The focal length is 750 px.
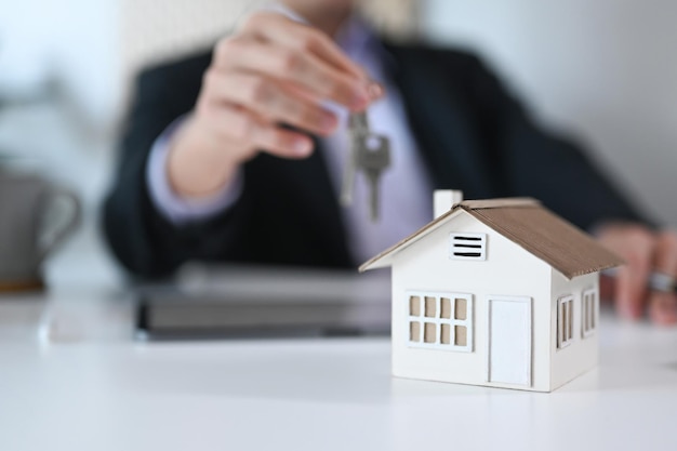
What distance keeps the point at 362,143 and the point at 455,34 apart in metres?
0.81

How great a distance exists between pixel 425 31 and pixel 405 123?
304 millimetres

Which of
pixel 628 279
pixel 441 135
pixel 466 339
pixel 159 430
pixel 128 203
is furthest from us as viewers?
pixel 441 135

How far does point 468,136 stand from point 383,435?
2.51ft

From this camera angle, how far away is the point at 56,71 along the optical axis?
4.17ft

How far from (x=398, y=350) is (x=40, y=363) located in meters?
0.25

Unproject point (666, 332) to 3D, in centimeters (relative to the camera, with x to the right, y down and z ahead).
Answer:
(28, 9, 63)

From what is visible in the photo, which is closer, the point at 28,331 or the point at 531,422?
the point at 531,422

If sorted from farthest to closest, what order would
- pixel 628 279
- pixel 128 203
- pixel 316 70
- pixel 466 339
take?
pixel 128 203
pixel 628 279
pixel 316 70
pixel 466 339

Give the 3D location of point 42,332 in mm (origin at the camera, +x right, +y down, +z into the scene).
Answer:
(-236, 86, 597)

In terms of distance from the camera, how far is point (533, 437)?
0.35 metres

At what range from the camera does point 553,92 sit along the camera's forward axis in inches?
49.7

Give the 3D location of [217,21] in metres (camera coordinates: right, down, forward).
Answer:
(-0.21, -0.35, 1.29)

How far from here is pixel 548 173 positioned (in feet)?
3.51

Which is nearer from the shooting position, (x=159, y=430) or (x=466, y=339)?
(x=159, y=430)

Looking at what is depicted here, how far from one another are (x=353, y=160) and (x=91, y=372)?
237mm

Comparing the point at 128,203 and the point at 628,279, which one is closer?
the point at 628,279

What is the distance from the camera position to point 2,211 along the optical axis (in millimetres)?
833

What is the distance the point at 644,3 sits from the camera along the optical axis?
1.18m

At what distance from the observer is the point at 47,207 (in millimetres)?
868

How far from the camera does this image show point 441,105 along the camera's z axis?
1.08m

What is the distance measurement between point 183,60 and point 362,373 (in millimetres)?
690

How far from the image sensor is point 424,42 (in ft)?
4.30
